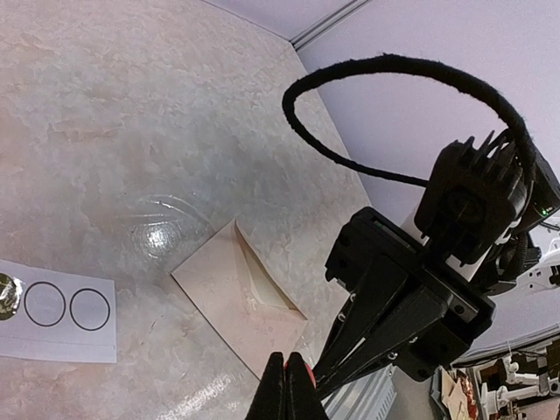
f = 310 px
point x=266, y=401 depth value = 2.6 inches
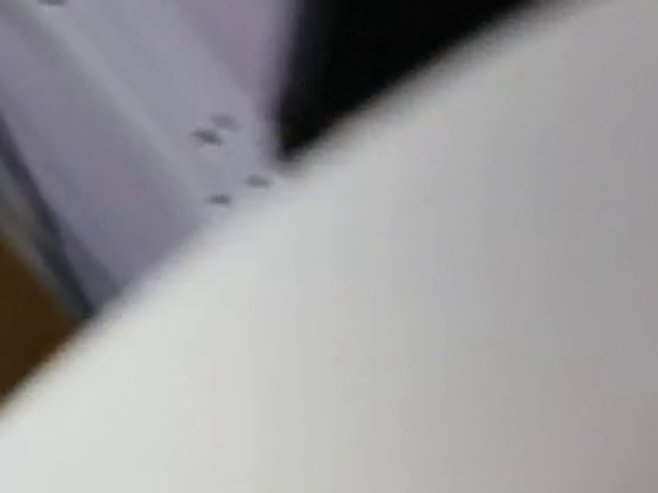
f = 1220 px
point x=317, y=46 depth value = 6.9 inches
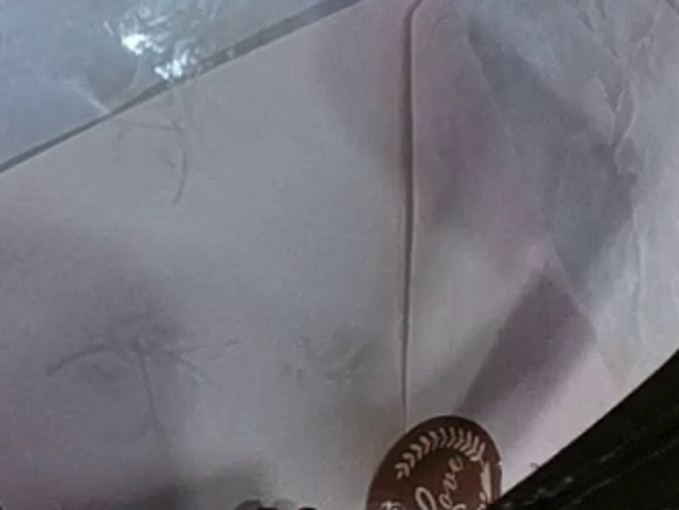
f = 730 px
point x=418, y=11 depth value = 5.3 inches
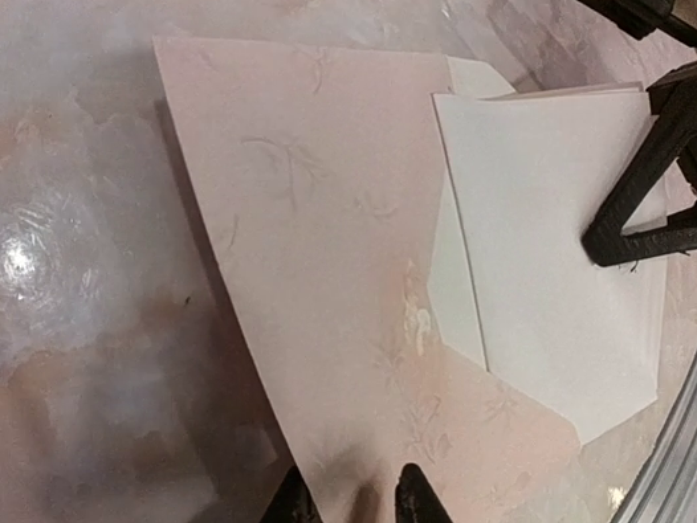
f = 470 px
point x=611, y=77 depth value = 9.3 inches
